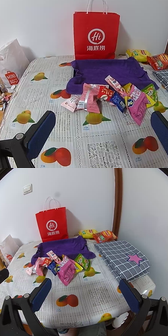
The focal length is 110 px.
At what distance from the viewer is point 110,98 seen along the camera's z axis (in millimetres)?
351

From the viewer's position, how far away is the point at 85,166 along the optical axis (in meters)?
0.227

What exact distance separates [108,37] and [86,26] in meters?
0.126

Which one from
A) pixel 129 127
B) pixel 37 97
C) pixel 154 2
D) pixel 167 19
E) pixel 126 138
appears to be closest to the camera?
pixel 126 138

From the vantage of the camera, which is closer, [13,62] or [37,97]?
[37,97]

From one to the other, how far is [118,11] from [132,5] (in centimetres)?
10.1

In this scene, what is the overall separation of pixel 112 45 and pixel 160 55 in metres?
0.315

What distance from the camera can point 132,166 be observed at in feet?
0.697

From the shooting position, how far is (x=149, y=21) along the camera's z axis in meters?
0.573

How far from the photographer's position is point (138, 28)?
610 millimetres

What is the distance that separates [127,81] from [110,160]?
34.8cm

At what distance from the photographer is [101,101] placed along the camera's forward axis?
40.2 cm

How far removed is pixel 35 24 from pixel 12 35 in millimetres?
187

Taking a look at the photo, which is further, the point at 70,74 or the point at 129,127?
the point at 70,74

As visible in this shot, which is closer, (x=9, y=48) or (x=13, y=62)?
(x=9, y=48)

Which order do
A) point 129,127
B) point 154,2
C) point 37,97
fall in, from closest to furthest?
point 129,127, point 37,97, point 154,2

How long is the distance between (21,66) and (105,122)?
1.885 ft

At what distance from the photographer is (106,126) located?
32.0 cm

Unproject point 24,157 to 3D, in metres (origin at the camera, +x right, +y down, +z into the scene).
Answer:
(-0.039, 0.045, 0.053)

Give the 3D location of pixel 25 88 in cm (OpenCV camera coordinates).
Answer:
(-27.1, 2.1, 47.2)

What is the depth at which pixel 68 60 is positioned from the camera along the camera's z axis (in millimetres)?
666

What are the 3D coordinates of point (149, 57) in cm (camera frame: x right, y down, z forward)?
(38.4, -15.6, 57.8)

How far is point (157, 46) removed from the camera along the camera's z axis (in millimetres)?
690
